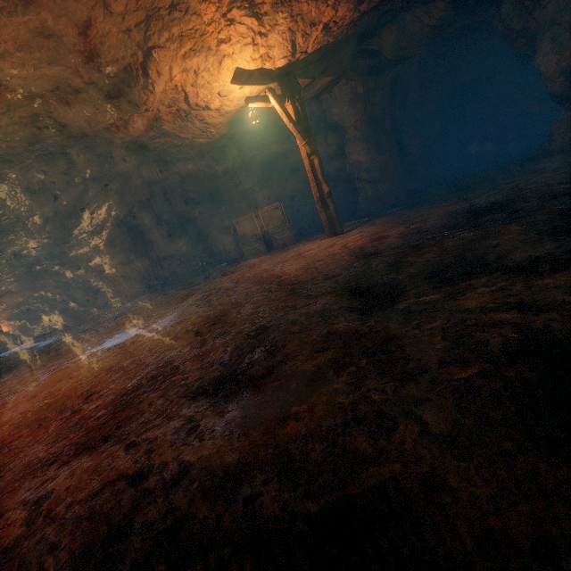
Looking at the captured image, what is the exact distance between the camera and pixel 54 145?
25.7ft

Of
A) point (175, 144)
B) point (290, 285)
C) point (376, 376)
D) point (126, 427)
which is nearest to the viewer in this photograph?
point (376, 376)

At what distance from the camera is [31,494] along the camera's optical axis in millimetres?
1724

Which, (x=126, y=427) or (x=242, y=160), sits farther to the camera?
(x=242, y=160)

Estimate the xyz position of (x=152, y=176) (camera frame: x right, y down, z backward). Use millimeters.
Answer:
(-5741, -4704, -12289)

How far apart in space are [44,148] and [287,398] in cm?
1008

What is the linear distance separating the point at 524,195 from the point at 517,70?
45.6 ft

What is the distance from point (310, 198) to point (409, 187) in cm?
473

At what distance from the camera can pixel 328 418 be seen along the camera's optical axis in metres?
1.43

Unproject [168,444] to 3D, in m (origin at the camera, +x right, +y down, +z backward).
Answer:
(-0.70, 0.94, -1.69)

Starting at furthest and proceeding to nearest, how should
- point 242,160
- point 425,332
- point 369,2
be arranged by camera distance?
point 242,160, point 369,2, point 425,332

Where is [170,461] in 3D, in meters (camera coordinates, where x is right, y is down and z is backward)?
(-0.61, 0.93, -1.51)

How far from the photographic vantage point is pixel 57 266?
18.8 metres

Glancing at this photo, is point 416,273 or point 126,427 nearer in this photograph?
point 126,427

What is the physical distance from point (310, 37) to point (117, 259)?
10.8 metres

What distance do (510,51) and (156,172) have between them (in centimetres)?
1656

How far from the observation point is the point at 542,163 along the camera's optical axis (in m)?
7.49

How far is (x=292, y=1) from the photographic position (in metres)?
5.71

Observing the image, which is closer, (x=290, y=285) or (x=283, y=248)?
(x=290, y=285)

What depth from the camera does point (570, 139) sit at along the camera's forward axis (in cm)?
737

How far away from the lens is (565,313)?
1646 millimetres

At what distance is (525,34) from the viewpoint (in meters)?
7.60

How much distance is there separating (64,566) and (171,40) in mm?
7740
